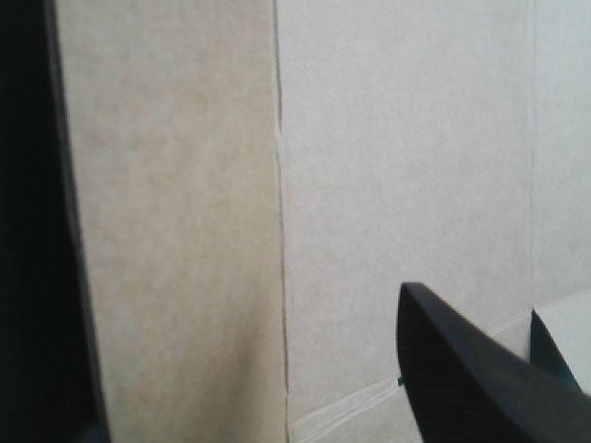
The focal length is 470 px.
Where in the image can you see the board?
(400, 136)

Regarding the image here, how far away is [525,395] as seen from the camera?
0.234ft

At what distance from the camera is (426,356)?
0.100 meters

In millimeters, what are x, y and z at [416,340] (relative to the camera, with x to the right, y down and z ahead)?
(26, 26, 105)

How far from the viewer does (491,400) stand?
0.232 feet

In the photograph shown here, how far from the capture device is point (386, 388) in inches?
8.01

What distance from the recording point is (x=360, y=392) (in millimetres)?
194

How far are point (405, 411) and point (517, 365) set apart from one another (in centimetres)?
14.7

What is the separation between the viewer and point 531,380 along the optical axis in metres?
0.076

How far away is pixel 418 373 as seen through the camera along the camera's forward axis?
0.346 feet

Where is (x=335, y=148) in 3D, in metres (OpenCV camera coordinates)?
(0.015, -0.027, 0.171)

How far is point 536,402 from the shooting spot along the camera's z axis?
0.070 meters
